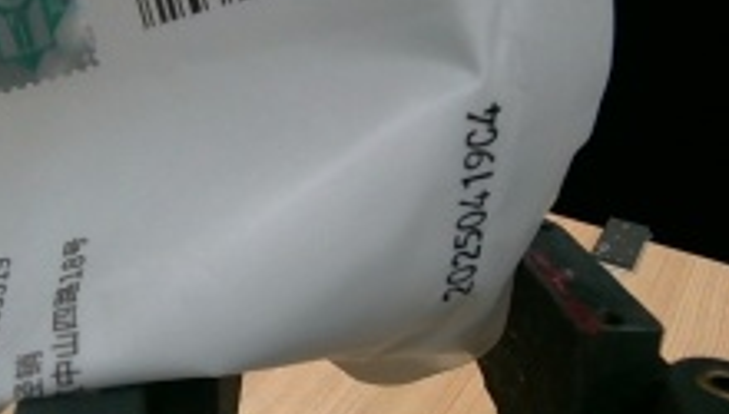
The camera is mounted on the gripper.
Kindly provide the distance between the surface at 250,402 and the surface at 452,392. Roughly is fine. 76 mm
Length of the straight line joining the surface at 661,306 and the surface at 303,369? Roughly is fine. 164 mm
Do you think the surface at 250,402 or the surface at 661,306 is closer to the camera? the surface at 250,402
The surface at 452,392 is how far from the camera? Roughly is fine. 275 mm
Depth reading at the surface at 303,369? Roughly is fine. 279 mm
